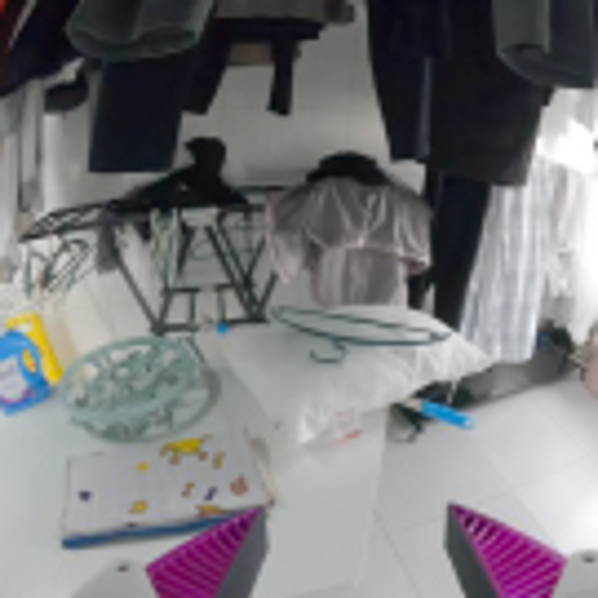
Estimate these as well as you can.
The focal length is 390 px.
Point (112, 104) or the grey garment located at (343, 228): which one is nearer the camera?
Point (112, 104)
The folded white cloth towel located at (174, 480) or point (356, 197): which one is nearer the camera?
The folded white cloth towel located at (174, 480)
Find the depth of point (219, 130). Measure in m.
1.678 m
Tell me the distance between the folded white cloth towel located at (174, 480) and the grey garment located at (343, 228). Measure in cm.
96.8 cm
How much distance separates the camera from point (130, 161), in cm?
50.4 cm
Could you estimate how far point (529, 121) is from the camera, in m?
1.134 m
